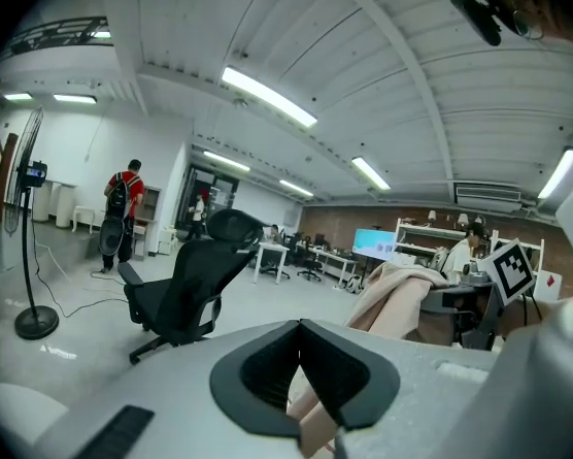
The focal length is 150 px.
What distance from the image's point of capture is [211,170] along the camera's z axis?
4.970 m

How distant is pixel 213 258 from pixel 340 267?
4711 mm

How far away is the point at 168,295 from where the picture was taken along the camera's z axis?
0.586 metres

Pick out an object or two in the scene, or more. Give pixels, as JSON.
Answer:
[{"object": "garment", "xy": [399, 301]}, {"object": "chair", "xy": [181, 291]}]

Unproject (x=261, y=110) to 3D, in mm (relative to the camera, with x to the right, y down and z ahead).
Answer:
(-435, -1914, 2205)

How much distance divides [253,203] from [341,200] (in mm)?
3104

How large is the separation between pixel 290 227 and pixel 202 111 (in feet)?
13.988

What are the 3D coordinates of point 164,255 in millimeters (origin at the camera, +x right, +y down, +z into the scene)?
(-2695, 523, 2967)

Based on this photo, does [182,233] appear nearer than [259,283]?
No

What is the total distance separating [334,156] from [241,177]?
10.462ft

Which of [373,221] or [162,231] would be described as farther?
[373,221]

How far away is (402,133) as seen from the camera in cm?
177.1

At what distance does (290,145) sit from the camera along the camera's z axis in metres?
3.266

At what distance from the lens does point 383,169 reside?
2.922 meters

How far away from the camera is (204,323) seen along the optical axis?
30.15 inches

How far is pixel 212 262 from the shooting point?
701mm

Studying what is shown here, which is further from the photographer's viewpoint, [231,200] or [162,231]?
[231,200]

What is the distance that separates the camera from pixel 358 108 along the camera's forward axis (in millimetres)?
1712
